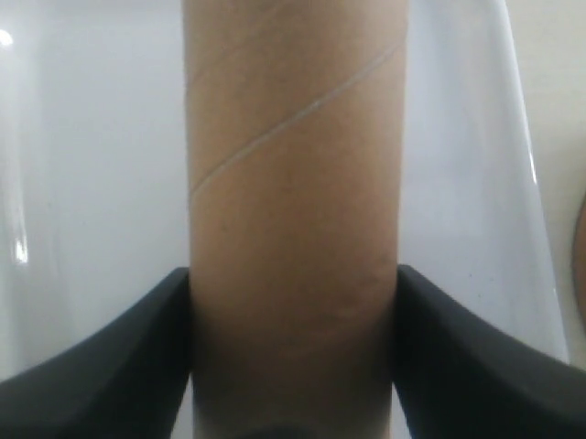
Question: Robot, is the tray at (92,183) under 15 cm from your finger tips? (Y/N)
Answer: Y

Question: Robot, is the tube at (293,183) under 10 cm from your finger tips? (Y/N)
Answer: Y

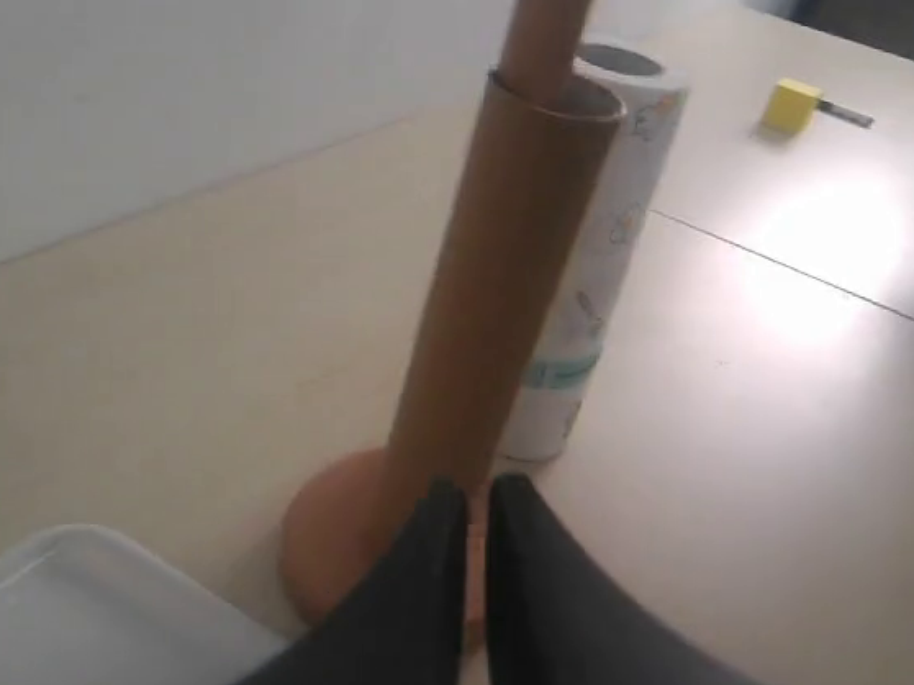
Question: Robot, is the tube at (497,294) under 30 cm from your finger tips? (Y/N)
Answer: Y

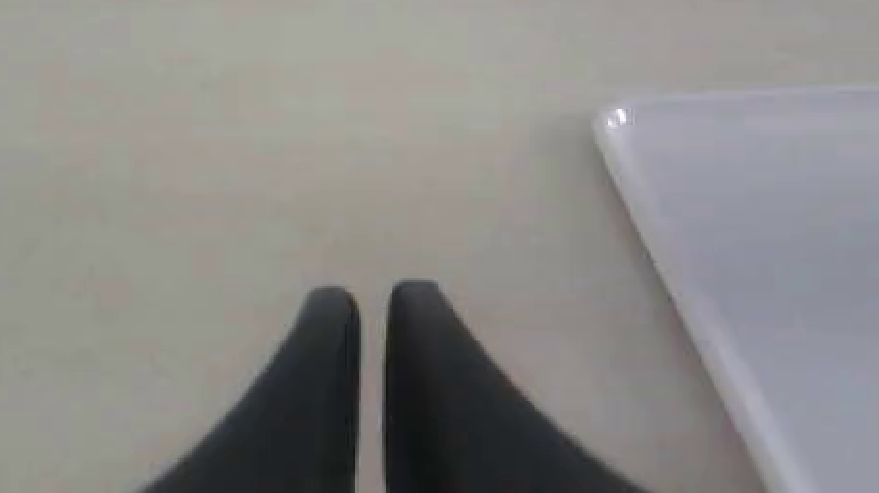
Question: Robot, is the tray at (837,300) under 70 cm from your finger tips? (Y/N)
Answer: Y

